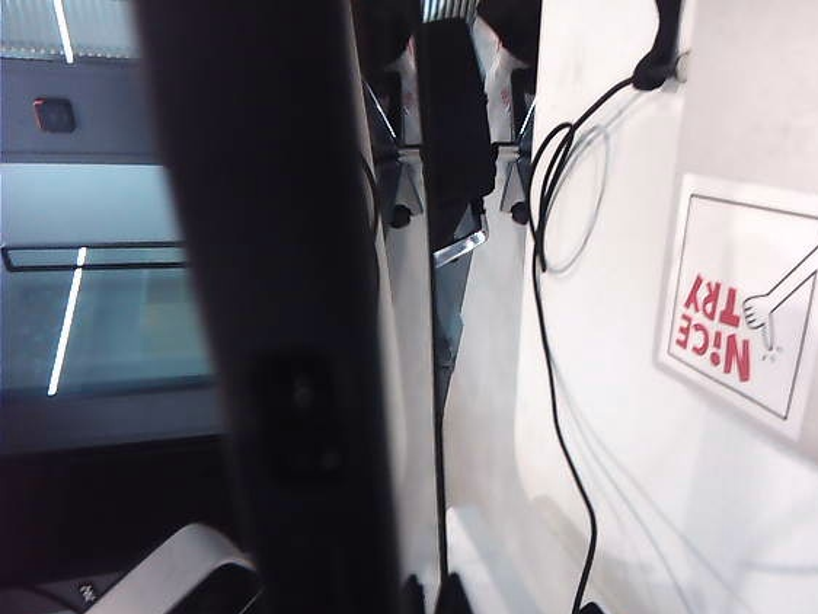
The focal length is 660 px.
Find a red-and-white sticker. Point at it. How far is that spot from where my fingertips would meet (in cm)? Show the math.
Where the fingertips would meet: at (412, 604), depth ≈ 9.6 cm
Red-and-white sticker: at (754, 248), depth ≈ 26.2 cm
Ahead = object depth - fingertip depth = 26.2 - 9.6 = 16.6 cm
Right of the fingertips ≈ 11.9 cm
Down from the fingertips ≈ -7.6 cm
Straight-line distance = √(ahead² + right² + down²) = √(16.6² + 11.9² + (-7.6)²) = 21.8 cm
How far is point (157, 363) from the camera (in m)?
3.491
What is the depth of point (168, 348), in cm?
347.9
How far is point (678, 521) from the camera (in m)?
0.345
